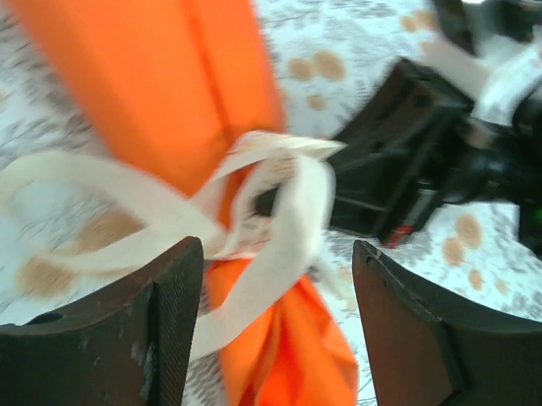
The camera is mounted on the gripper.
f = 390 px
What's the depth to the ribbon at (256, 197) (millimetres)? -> 229 millimetres
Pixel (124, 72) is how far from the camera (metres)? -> 0.226 metres
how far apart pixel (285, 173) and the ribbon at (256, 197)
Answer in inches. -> 0.9 inches
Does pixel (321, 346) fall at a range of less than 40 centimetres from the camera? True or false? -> true
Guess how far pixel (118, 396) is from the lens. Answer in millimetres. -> 73 millimetres
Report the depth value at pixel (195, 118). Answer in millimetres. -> 242 millimetres
